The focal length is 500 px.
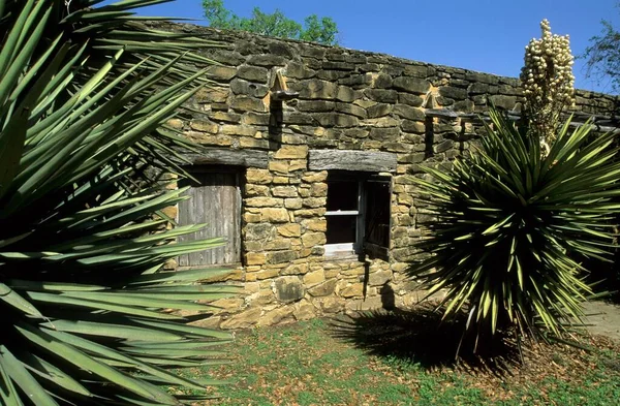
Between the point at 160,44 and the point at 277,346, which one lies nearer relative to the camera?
the point at 160,44

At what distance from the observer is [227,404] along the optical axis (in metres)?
4.20

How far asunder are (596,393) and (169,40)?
4.78 meters

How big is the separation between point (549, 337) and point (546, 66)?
293cm

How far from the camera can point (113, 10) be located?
2.40 metres

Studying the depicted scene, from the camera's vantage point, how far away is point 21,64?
1.61 meters

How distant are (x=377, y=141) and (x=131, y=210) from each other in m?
5.34

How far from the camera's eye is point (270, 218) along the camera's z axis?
628cm

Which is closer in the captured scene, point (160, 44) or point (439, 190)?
point (160, 44)

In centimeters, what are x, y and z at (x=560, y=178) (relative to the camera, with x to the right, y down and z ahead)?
(221, -22, 439)

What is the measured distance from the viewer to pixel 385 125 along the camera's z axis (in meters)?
7.11

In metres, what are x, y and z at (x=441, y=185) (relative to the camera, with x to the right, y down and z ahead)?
(1.43, -0.19, 5.39)

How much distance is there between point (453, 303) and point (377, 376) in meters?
1.06

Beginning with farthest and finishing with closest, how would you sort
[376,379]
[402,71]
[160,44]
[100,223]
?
[402,71], [376,379], [160,44], [100,223]

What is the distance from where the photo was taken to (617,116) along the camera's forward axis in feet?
30.2

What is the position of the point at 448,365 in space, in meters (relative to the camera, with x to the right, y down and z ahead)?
(1.44, 1.68, 5.14)

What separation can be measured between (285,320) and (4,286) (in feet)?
17.1

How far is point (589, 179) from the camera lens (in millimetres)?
4348

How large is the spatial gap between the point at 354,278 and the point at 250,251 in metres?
1.74

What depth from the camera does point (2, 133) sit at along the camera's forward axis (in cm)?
132

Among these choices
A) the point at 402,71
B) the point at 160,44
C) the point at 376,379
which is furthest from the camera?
the point at 402,71

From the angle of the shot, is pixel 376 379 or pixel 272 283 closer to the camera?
pixel 376 379

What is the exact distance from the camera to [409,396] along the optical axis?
4527mm
